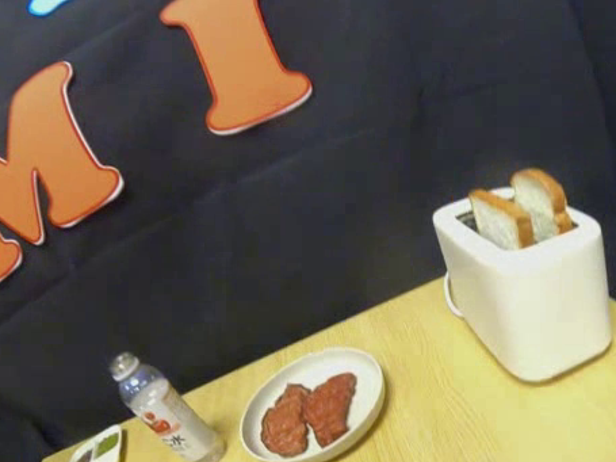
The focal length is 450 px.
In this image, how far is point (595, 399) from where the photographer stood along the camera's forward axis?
1.033ft

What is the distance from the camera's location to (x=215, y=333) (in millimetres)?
733

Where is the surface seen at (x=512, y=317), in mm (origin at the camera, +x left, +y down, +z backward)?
(-184, 86, -352)

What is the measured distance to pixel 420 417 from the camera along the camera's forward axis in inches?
16.23

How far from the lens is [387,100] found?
2.105 ft

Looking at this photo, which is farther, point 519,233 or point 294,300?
point 294,300

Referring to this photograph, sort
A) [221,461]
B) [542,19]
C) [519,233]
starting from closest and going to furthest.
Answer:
[519,233], [221,461], [542,19]

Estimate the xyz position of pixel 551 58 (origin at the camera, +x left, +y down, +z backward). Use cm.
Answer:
(-37.7, -36.2, -60.9)

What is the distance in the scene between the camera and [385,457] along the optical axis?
0.380m

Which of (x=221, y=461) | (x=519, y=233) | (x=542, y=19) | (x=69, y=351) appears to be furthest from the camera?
(x=69, y=351)

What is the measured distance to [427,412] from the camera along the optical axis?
1.361 feet

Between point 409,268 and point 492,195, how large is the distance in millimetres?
323

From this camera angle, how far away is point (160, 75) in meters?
0.613

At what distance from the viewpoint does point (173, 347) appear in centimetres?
73.6

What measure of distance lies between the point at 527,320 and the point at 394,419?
0.201 m

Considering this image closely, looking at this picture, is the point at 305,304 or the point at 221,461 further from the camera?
the point at 305,304

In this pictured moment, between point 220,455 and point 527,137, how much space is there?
2.395ft

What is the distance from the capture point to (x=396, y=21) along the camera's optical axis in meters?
0.602

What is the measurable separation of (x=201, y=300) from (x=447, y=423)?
0.472 metres

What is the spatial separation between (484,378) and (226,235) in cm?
45.6

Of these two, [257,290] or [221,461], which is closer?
[221,461]

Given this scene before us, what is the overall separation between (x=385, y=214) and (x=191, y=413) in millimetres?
445

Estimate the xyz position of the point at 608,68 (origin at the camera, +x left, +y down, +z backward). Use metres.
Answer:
(-0.461, -0.349, -0.558)
